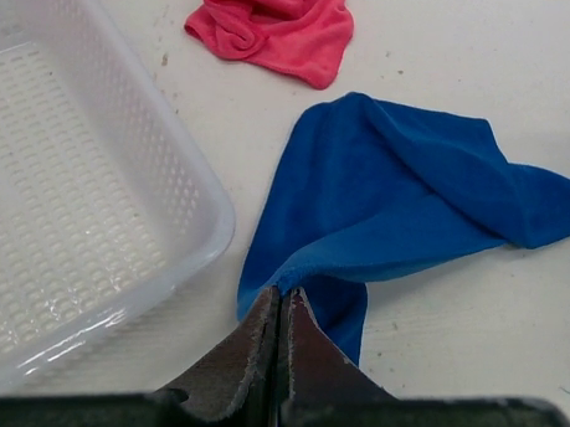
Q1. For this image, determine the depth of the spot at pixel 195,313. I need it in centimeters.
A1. I'd estimate 40.1 centimeters.

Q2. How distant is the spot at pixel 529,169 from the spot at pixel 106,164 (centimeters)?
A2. Best guess: 41.1 centimeters.

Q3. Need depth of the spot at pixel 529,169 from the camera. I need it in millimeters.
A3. Approximately 480 millimeters.

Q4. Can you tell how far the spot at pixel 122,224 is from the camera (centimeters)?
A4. Looks like 41.9 centimeters.

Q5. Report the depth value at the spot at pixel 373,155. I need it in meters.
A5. I'd estimate 0.472 meters.

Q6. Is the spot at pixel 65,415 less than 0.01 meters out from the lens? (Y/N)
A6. N

